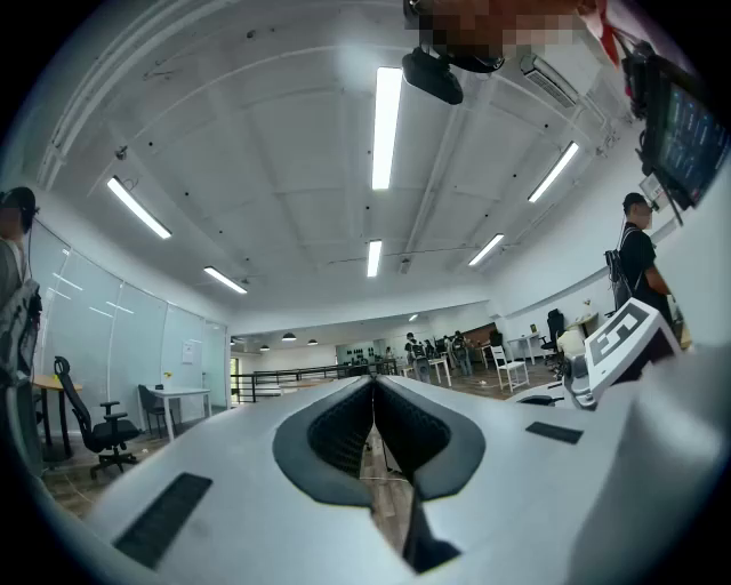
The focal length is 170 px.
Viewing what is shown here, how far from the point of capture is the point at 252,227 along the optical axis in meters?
2.816

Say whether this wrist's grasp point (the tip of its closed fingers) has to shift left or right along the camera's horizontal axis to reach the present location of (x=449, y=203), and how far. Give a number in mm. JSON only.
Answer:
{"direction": "right", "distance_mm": 1426}

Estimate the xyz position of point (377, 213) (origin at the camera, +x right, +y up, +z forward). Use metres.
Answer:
(0.137, 1.471, 2.992)

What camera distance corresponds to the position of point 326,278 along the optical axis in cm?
469.3

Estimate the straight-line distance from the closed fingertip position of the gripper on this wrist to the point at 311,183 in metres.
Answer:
2.924

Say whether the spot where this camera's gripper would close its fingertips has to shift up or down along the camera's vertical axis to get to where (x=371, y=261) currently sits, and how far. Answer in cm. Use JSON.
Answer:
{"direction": "up", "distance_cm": 62.6}

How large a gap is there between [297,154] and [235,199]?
1304 mm

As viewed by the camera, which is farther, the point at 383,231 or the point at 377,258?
the point at 383,231

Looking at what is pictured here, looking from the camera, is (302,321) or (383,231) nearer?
(383,231)

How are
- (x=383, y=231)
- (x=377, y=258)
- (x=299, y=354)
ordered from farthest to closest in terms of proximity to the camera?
(x=299, y=354), (x=383, y=231), (x=377, y=258)

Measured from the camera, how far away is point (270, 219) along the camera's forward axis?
2.754 meters

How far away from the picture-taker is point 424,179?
7.764ft

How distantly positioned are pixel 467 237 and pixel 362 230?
2466 mm

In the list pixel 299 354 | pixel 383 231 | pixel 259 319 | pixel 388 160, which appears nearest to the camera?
pixel 388 160

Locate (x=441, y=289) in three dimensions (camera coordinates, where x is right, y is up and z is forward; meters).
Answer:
(2.056, 0.104, 4.762)

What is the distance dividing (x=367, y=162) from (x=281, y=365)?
214.31 inches

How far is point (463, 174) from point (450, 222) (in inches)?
43.92

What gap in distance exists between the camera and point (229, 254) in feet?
10.689

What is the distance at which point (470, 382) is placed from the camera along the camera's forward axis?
3.612m

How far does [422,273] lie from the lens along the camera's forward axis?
490.2 cm

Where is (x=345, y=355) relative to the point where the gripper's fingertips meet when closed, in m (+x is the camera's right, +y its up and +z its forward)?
(-0.725, -1.786, 4.751)

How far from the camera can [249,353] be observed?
468.2 centimetres

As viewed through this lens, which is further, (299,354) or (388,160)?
(299,354)

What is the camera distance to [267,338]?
4937mm

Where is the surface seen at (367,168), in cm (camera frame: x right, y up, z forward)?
(-4.1, 179.9, 217.0)

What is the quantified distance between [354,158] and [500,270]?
4647 millimetres

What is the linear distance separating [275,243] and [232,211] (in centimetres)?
109.8
